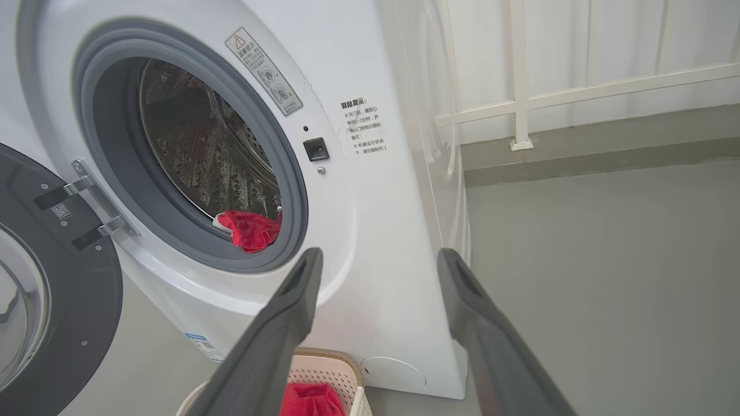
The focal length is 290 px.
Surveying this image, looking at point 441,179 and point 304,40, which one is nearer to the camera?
point 304,40

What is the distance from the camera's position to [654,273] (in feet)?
1.708

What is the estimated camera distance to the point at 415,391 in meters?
0.445

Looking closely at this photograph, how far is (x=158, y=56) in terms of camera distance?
0.860 ft

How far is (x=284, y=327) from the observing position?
0.237 feet

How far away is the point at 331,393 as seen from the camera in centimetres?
45.2

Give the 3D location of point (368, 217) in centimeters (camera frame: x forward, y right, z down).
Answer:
(27.8, -0.1, 0.9)

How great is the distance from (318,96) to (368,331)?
0.994 feet

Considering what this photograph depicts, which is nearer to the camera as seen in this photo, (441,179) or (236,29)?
(236,29)

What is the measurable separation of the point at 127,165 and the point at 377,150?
0.389 meters

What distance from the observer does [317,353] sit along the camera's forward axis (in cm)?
44.1

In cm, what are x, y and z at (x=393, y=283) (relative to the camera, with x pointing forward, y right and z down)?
(31.8, 2.6, 8.4)

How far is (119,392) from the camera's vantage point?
2.120ft

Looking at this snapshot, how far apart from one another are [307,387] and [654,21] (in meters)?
1.145

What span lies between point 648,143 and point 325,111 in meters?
0.969

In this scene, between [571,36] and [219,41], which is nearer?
[219,41]

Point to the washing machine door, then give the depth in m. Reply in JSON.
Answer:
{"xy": [82, 304], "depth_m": 0.391}

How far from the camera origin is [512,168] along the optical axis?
87.6cm
